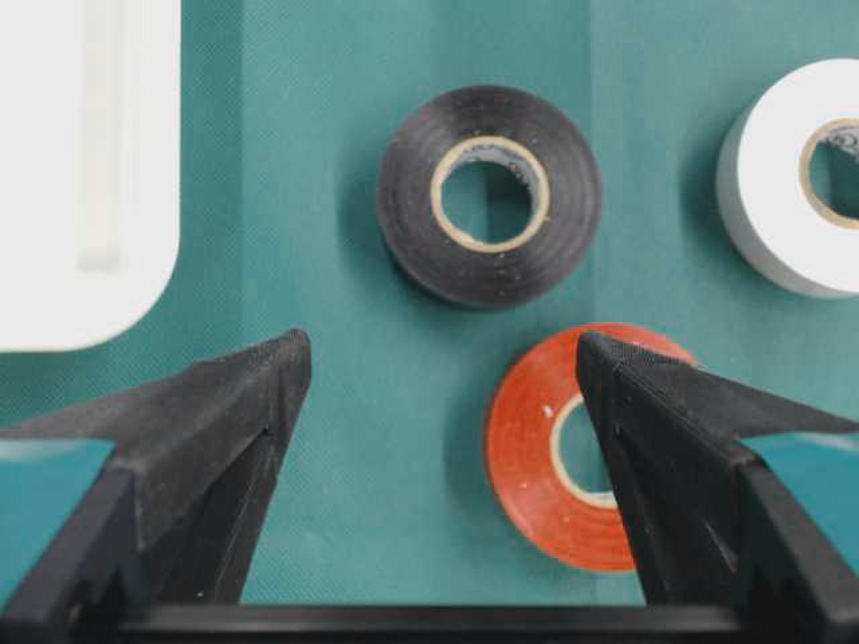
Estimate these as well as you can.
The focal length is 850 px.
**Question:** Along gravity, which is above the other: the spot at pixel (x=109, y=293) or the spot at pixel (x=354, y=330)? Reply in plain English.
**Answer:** The one that's higher is the spot at pixel (x=109, y=293).

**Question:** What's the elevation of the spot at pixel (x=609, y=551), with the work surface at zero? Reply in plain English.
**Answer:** The spot at pixel (x=609, y=551) is 1.9 cm above the work surface.

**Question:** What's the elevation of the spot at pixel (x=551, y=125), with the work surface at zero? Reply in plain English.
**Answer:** Measured up from the work surface, the spot at pixel (x=551, y=125) is at 1.9 cm.

